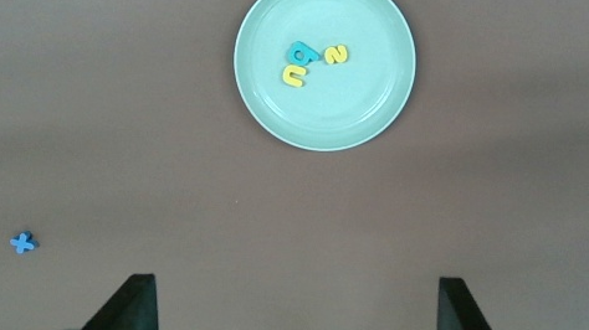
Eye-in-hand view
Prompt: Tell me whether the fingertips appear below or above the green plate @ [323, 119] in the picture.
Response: below

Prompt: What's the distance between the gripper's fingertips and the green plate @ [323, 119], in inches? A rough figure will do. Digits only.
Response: 16

